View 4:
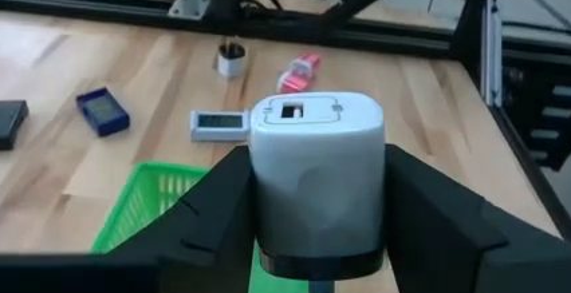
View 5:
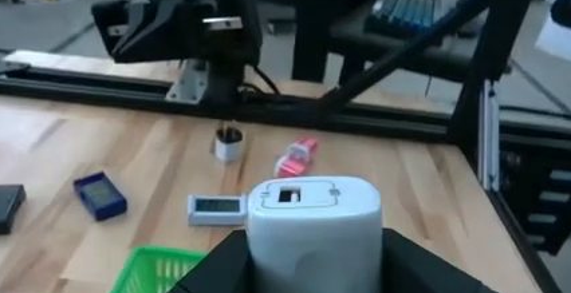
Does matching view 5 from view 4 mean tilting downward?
no
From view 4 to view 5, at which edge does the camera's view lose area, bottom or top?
bottom
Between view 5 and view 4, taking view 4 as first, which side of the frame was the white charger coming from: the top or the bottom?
the top
